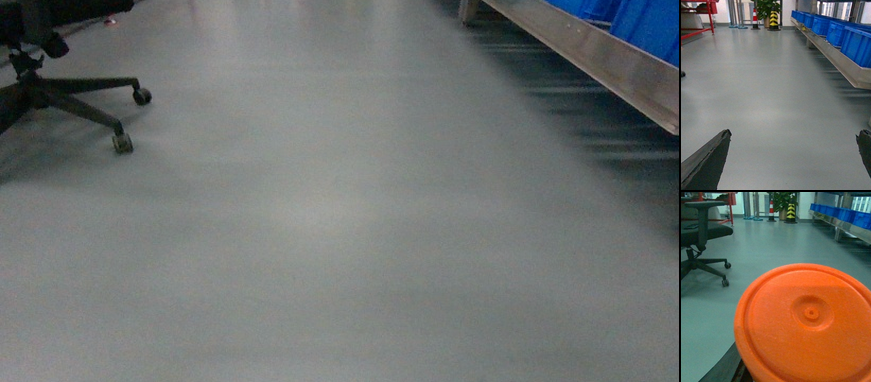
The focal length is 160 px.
In this image, the depth of the surface at (x=859, y=286) is roughly 67 millimetres.
The estimated depth of the round orange capacitor at (x=813, y=324) from the camera is 66 millimetres.
Looking at the surface at (x=730, y=271) and the surface at (x=770, y=367), the one further back is the surface at (x=730, y=271).
